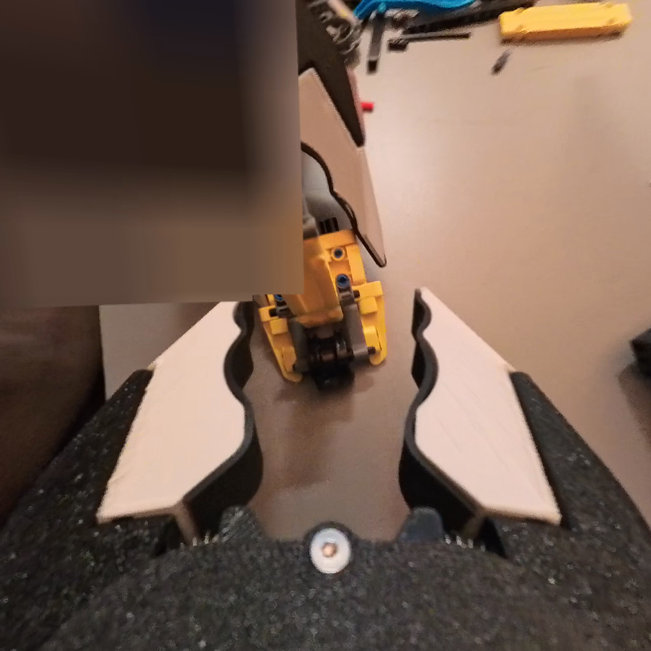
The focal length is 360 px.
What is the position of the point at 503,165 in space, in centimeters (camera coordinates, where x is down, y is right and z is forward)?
(-10.9, 12.1, 23.9)

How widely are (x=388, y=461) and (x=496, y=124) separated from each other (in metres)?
0.241

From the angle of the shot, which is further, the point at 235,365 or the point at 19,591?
the point at 235,365

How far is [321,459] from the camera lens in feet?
0.648

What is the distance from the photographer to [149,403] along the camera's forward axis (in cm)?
8.3

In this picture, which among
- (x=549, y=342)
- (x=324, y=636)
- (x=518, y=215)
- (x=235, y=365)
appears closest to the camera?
(x=324, y=636)

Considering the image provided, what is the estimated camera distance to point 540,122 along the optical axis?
0.805 ft

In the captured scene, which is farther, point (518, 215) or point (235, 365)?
point (518, 215)

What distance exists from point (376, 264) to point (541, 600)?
17.8 cm

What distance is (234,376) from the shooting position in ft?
0.310

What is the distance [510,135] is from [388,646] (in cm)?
29.3

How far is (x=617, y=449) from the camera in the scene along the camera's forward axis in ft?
0.588

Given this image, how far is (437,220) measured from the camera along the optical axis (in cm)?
23.3

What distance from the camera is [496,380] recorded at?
0.285 feet

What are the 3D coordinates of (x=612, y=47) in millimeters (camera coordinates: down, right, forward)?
(-207, 214, 257)

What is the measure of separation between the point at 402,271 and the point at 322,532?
0.606 ft

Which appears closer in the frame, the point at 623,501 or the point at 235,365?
the point at 623,501

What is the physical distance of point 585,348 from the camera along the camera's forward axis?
19.7 centimetres

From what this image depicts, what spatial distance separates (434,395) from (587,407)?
157 millimetres

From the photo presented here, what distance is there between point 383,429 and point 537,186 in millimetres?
187

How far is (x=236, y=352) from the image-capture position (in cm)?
10.1

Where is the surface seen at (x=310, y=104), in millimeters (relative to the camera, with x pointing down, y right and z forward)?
(-104, -7, 168)

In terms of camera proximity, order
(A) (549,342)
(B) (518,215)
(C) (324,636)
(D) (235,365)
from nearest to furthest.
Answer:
(C) (324,636) < (D) (235,365) < (A) (549,342) < (B) (518,215)
